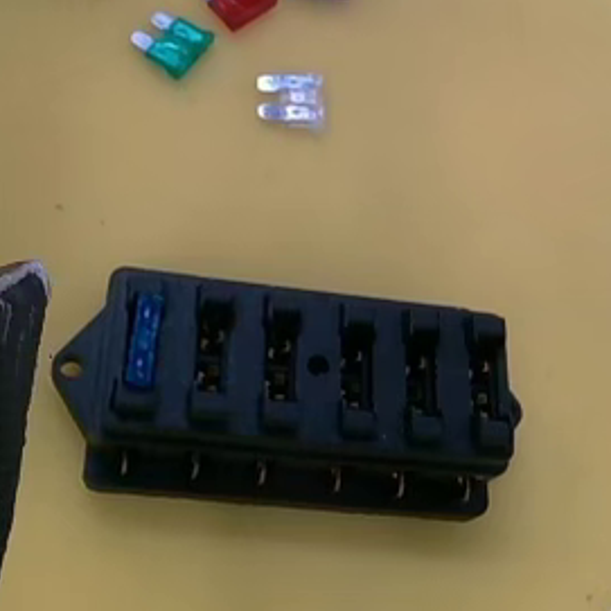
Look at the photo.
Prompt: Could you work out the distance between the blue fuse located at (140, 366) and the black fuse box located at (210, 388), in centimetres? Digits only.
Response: 1.5

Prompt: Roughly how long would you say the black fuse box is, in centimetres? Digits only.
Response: 10.4

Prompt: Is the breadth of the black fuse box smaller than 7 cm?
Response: Yep

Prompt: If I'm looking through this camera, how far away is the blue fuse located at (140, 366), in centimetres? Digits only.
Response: 18.1

